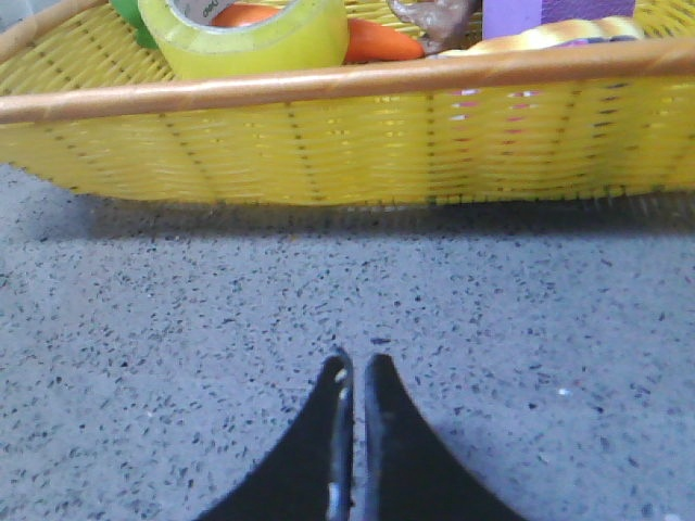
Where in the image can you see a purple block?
(532,14)

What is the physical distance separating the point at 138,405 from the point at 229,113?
0.319ft

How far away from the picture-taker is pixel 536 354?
0.17 meters

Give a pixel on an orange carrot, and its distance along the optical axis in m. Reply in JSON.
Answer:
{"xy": [379, 42], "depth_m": 0.329}

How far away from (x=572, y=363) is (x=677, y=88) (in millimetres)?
84

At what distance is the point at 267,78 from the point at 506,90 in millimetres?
72

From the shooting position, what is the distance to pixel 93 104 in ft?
0.57

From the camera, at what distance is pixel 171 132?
186mm

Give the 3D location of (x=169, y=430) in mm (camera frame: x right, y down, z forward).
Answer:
(-54, 54, 159)

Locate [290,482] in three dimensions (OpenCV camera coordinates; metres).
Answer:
(-0.008, 0.031, 0.070)

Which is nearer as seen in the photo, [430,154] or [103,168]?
[430,154]

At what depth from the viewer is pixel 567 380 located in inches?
6.18

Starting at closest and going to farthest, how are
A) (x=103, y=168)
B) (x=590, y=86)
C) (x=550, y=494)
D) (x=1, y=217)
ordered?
(x=550, y=494)
(x=590, y=86)
(x=103, y=168)
(x=1, y=217)

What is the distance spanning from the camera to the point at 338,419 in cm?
8.6

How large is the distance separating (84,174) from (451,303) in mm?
158

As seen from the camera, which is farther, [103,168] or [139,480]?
[103,168]

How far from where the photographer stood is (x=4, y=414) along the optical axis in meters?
0.17

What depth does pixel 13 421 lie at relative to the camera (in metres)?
0.17

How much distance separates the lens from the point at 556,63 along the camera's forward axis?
5.83 inches

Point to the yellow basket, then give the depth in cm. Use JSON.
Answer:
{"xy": [326, 142], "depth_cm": 18.5}
